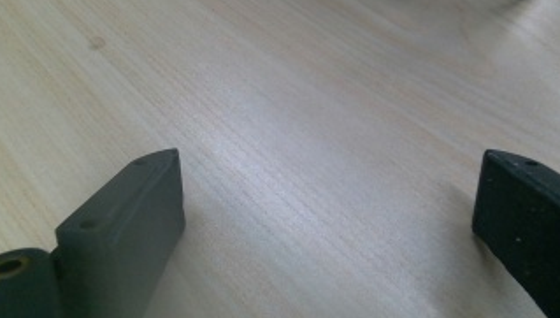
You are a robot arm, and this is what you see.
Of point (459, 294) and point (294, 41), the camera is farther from point (294, 41).
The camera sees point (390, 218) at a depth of 0.104 m.
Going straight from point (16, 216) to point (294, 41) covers 0.101 m.
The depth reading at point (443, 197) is 0.106 m.
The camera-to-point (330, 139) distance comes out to 0.116 m.
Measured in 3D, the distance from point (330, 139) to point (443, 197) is 0.036 m.
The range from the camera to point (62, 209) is 0.109 m.
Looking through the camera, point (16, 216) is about 0.109 m away.
